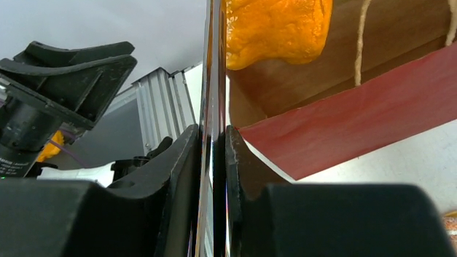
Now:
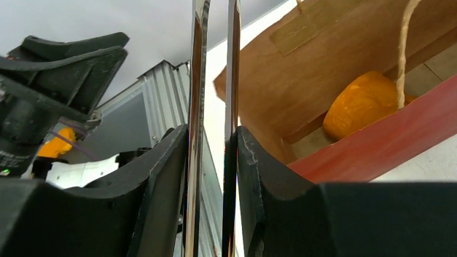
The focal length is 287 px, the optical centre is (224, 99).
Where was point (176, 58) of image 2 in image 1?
[172, 66]
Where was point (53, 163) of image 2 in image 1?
[43, 168]
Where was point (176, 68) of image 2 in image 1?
[172, 75]
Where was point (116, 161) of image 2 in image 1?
[111, 169]
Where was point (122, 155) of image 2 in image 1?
[119, 163]
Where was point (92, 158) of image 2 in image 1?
[83, 164]
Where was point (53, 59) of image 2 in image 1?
[61, 65]
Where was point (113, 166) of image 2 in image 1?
[108, 174]
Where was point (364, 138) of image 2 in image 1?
moved
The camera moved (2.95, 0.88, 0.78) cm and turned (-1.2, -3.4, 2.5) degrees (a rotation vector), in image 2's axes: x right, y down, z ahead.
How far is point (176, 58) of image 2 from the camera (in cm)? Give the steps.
In image 1: (172, 66)
Lens distortion: small
Corrected for the turn = (172, 66) rotated by (1.2, 3.4, -2.5) degrees = (188, 62)
Parallax in x = 188 - 176 = 12 px
Pixels from centre = 188 - 224 = -36 px
Depth = (focal length * move right - pixels from centre * move ahead) / parallax = (287 * 2.95 - (-36) * 0.78) / 12 = (846.65 - (-28.08)) / 12 = 874.73 / 12 = 72.9 cm
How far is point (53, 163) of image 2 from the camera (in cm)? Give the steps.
In image 1: (43, 168)
Lens distortion: small
Corrected for the turn = (43, 168) rotated by (1.2, 3.4, -2.5) degrees = (70, 167)
Parallax in x = 70 - 53 = 17 px
Pixels from centre = 70 - 224 = -154 px
Depth = (focal length * move right - pixels from centre * move ahead) / parallax = (287 * 2.95 - (-154) * 0.78) / 17 = (846.65 - (-120.12)) / 17 = 966.77 / 17 = 56.9 cm
